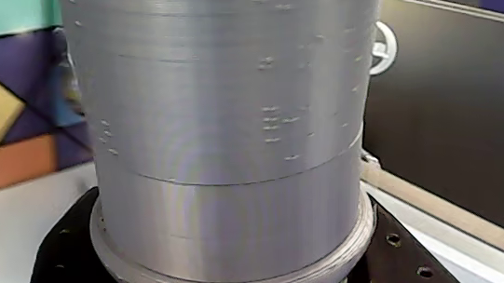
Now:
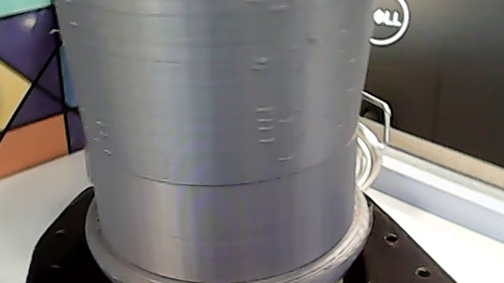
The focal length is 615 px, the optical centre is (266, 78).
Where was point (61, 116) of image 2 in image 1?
[49, 135]
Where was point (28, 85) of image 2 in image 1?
[19, 104]
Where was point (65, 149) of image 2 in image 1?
[53, 167]
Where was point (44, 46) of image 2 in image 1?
[35, 67]
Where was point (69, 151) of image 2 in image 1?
[55, 168]
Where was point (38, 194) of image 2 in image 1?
[24, 211]
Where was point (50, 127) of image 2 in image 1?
[38, 144]
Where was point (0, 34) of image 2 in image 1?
out of view
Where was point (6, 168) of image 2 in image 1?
out of view
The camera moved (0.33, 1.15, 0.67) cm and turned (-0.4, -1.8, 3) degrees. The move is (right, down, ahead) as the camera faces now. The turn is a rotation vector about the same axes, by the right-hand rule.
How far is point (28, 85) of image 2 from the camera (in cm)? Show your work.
Same point in image 1: (19, 104)
Lens distortion: too large to triangulate
Estimated depth ≈ 26.2 cm
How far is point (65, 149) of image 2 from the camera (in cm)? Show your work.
Same point in image 1: (53, 167)
Lens distortion: too large to triangulate
Estimated depth ≈ 28.5 cm
